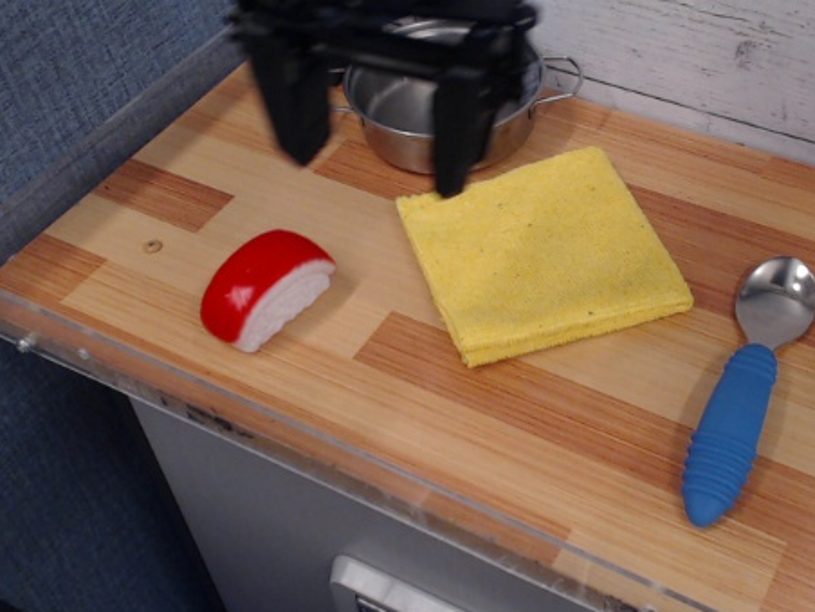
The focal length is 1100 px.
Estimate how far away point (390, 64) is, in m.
0.34
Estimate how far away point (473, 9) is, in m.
0.32
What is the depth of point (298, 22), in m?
0.34
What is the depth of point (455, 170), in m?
0.34
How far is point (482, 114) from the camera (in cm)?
33.1
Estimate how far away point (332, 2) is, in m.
0.32
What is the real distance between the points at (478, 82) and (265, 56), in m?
0.07
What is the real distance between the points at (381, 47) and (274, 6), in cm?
3.5
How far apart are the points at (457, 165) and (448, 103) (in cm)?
2.3
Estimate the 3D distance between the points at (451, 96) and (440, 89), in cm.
0.4
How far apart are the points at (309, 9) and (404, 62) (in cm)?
4.0
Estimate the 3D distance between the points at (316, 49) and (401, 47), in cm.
2.8
